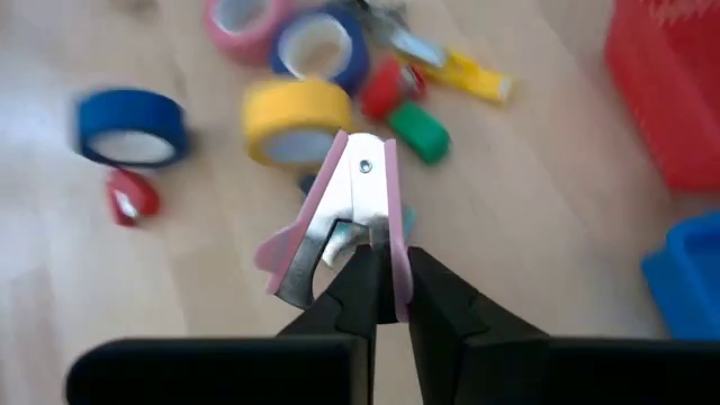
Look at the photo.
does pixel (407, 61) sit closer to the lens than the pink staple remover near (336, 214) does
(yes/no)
No

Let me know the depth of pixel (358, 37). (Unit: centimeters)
Roughly 21.9 centimeters from the viewpoint.

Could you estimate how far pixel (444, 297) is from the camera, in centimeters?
That's 7.3 centimeters.

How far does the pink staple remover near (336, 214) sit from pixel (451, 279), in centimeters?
I'd say 4.2 centimeters.

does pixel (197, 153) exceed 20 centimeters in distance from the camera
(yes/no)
Yes

